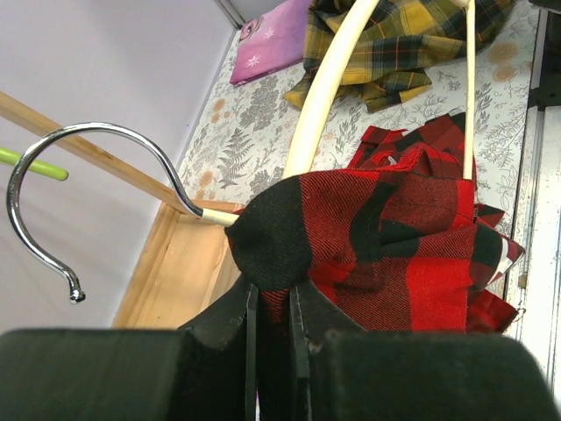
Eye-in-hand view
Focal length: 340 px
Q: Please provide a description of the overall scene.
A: A dark gripper at the bottom of the view is at a red and black checked cloth, next to a light-coloured hanger with a silver hook. Behind them is a pale surface with a plant-like pattern, on which a yellow and dark plaid cloth and a pink item lie. A plain light wall and pieces of light wood appear on the left, along with the end of a bright green object.
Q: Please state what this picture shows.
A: The picture shows a dark gripper at a piece of red and black checked fabric, with a pale hanger that has a shiny metal hook beside it.
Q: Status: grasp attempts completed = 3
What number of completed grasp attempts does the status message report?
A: The status message reports 3 completed grasp attempts.
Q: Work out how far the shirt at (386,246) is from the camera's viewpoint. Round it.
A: roughly 0.15 metres
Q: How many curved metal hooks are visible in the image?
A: There is one curved metal hook visible.
